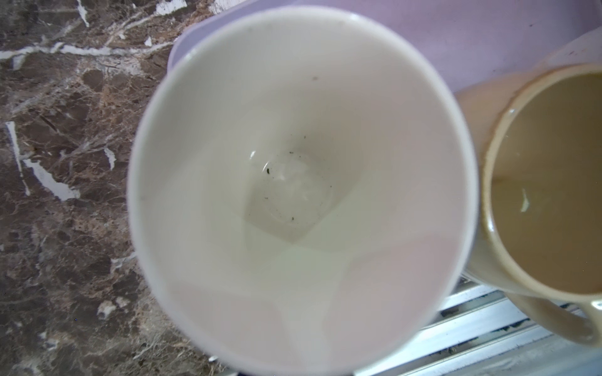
Query: Depth reading at the spot at x=66, y=320? Measure in centimetres.
Result: 17.4cm.
Query: Which is the far one, the spot at x=533, y=311 or the spot at x=87, y=264?
Result: The spot at x=87, y=264.
Query: Am I right that the spot at x=478, y=156 is closer to the camera than the spot at x=409, y=359, or not? (yes/no)
Result: Yes.
Query: Tell me if the spot at x=481, y=66 is beyond 40cm from the camera. (yes/no)
Result: No.
